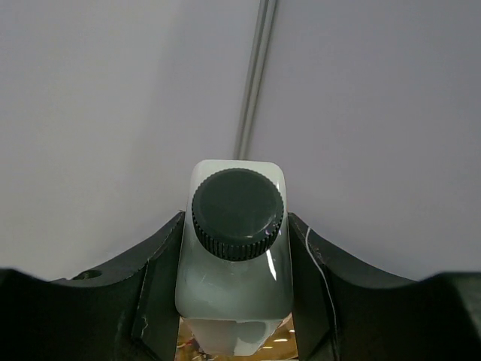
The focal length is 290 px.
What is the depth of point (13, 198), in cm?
38.1
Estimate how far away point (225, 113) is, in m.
0.692
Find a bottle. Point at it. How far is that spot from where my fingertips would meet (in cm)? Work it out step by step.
Where the fingertips would meet: pixel (237, 221), depth ≈ 14.9 cm
Bottle: pixel (234, 285), depth ≈ 10.7 cm
Ahead = object depth − fingertip depth = 10.7 − 14.9 = -4.2 cm
Right of the fingertips ≈ -0.1 cm
Down from the fingertips ≈ 1.8 cm
Straight-line distance = √(ahead² + right² + down²) = √((-4.2)² + (-0.1)² + 1.8²) = 4.6 cm
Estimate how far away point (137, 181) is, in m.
0.558
